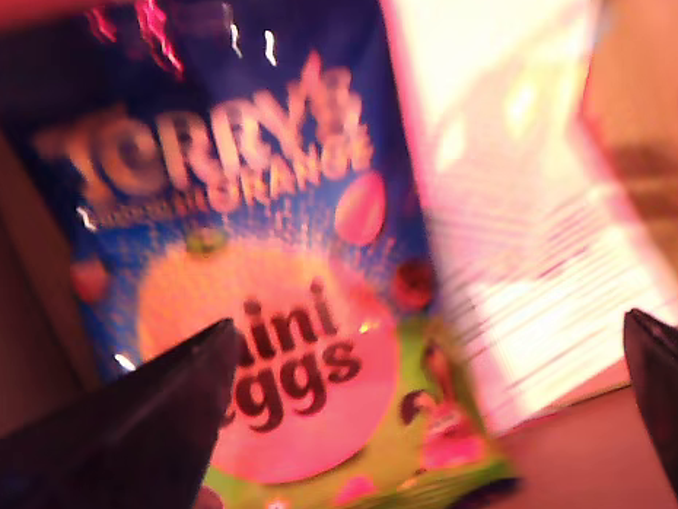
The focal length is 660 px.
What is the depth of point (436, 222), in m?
0.174
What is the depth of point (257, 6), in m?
0.154
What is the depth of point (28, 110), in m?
0.157
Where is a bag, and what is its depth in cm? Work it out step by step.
Position in the image: (207, 134)
Edges: (81, 309), (420, 214)
Span in pixels = √((420 - 81)² + (309 - 214)²) = 352 px
Physical span ≈ 8.7 cm
Distance from the camera = focal length · physical span / span in pixels = 660 · 8.7 / 352 = 16.3 cm
